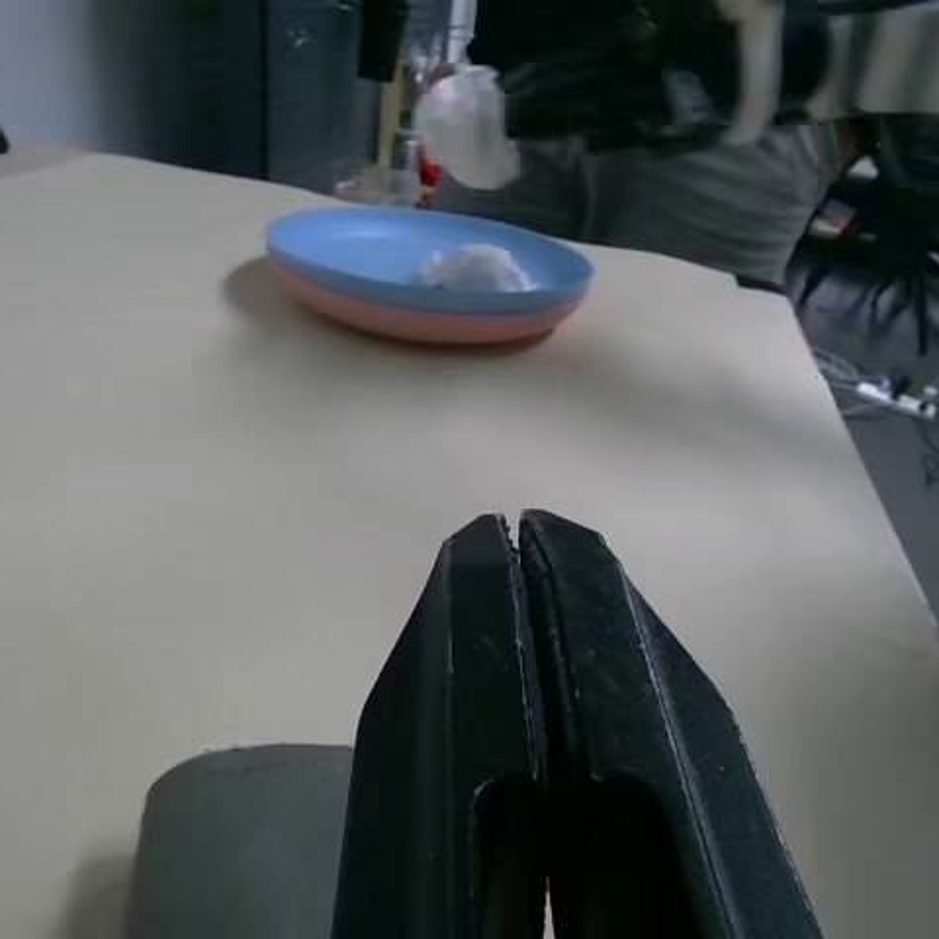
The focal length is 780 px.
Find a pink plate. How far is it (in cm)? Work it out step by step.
Location: (374, 317)
Edges: (292, 295), (557, 325)
Size in pixels = sqrt((557 - 292)^2 + (325 - 295)^2) = 267 px
Physical size ≈ 14.3 cm
Distance from the camera = focal length * physical size / size in pixels = 780 * 14.3 / 267 = 41.8 cm
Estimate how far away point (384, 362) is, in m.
0.381
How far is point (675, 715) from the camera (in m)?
0.065
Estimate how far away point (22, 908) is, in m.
0.148
